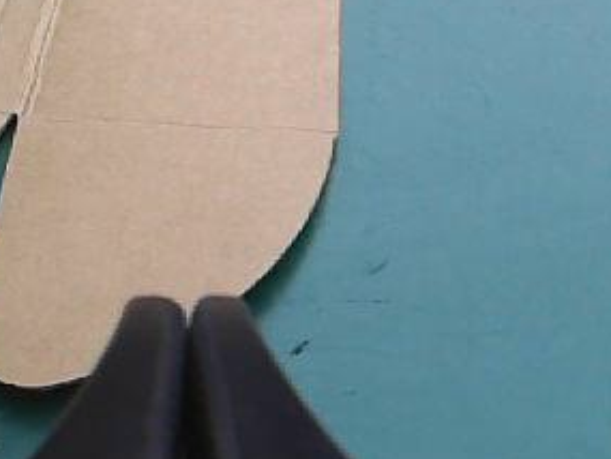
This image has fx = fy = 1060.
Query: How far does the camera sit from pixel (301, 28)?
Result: 35.2 centimetres.
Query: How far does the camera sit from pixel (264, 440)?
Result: 9.0 centimetres.
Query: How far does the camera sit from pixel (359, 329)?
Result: 28.8 centimetres.
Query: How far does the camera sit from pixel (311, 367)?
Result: 28.0 centimetres.
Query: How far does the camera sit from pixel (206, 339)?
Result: 10.7 centimetres.
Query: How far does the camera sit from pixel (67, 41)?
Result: 34.3 centimetres.
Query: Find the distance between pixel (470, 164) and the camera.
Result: 32.2 centimetres.
